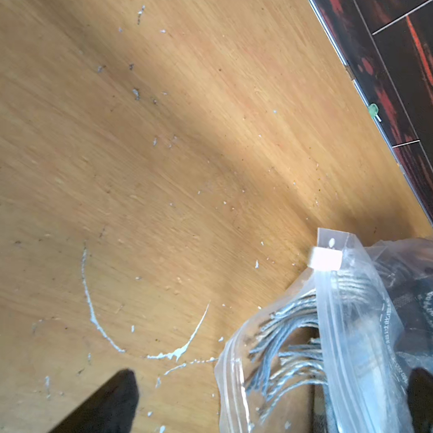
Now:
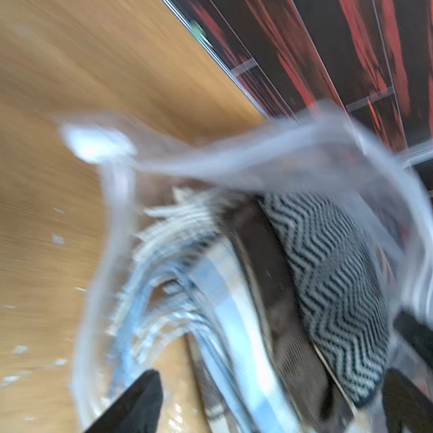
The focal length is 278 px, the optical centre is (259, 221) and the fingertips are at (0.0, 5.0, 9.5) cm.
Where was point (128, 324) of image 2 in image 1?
[274, 343]
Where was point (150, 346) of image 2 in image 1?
[289, 377]
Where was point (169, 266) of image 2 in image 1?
[325, 319]
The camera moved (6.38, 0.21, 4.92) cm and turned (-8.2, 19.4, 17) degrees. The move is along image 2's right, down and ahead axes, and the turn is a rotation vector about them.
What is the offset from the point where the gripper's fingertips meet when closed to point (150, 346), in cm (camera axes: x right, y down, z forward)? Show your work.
In image 1: (289, 377)
Lens distortion: small
Without the rotation = (289, 377) rotated by (8.2, -19.4, -17) degrees = (232, 327)
Parallax in x = 232 - 150 = 82 px
Pixels from centre = 232 - 259 = -27 px
Depth = (focal length * move right - pixels from centre * move ahead) / parallax = (278 * 6.38 - (-27) * 4.92) / 82 = (1773.64 - (-132.84)) / 82 = 1906.48 / 82 = 23.2 cm
Right of the camera ~ -9.1 cm
Down from the camera ~ 9.9 cm
From the fingertips = (right, down, depth) - fingertips = (-9.1, 9.9, 23.2) - (0.0, 5.0, 9.5) = (-9.1, 4.9, 13.7) cm
Between the fingers? no
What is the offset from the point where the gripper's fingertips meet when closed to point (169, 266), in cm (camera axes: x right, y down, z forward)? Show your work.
In image 1: (325, 319)
Lens distortion: small
Without the rotation = (325, 319) rotated by (8.2, -19.4, -17) degrees = (248, 266)
Parallax in x = 248 - 169 = 79 px
Pixels from centre = 248 - 259 = -11 px
Depth = (focal length * move right - pixels from centre * move ahead) / parallax = (278 * 6.38 - (-11) * 4.92) / 79 = (1773.64 - (-54.12)) / 79 = 1827.76 / 79 = 23.1 cm
Right of the camera ~ -7.5 cm
Down from the camera ~ 3.5 cm
From the fingertips = (right, down, depth) - fingertips = (-7.5, 3.5, 23.1) - (0.0, 5.0, 9.5) = (-7.5, -1.5, 13.6) cm
Between the fingers? no
